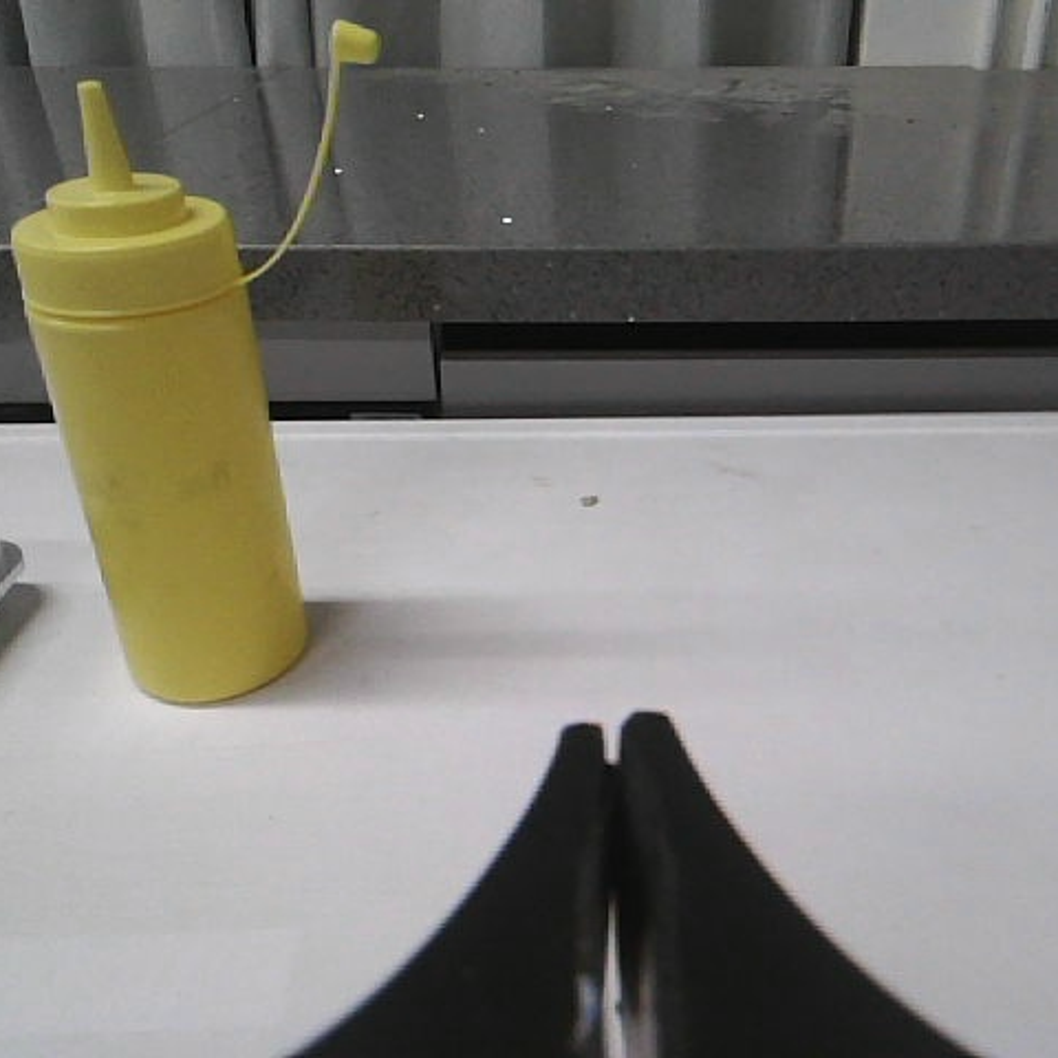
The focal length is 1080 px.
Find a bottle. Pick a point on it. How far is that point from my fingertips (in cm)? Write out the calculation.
Where the fingertips would meet: pixel (642, 801), depth ~ 11.7 cm
Bottle: pixel (133, 281), depth ~ 30.7 cm
Forward = object depth - fingertip depth = 30.7 - 11.7 = 19.0 cm
Right of the fingertips ~ -13.8 cm
Down from the fingertips ~ -9.4 cm
Straight-line distance = sqrt(forward**2 + right**2 + down**2) = sqrt(19.0**2 + (-13.8)**2 + (-9.4)**2) = 25.3 cm
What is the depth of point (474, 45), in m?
1.10
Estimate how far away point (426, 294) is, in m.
0.55
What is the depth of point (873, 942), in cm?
29.7
